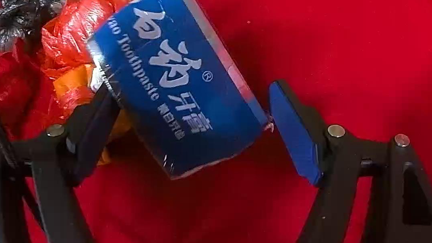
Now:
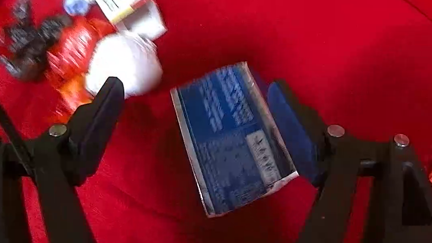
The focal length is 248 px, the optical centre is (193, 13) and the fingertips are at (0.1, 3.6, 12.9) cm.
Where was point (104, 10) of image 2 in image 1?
out of view
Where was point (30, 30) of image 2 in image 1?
out of view
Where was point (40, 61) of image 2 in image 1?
[31, 35]
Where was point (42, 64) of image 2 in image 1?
[34, 39]
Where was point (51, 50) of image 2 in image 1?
[47, 26]
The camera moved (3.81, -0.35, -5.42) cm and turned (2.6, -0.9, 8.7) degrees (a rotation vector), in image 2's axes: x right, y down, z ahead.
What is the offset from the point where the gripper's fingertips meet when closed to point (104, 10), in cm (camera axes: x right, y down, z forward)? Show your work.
In image 1: out of view, so can't triangulate
Estimated depth ~ 23.8 cm
Right of the camera ~ -8.9 cm
Down from the camera ~ -0.3 cm
Offset = (right, down, depth) - fingertips = (-8.9, -0.3, 23.8) - (0.1, 3.6, 12.9) = (-9.0, -3.9, 10.9) cm
Is that point where the fingertips would close? no
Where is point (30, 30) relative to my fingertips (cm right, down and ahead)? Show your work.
In image 1: out of view, so can't triangulate
Estimated depth ~ 26.7 cm
Right of the camera ~ -20.7 cm
Down from the camera ~ 2.2 cm
Offset = (right, down, depth) - fingertips = (-20.7, 2.2, 26.7) - (0.1, 3.6, 12.9) = (-20.8, -1.4, 13.8) cm
Is that point where the fingertips would close? no
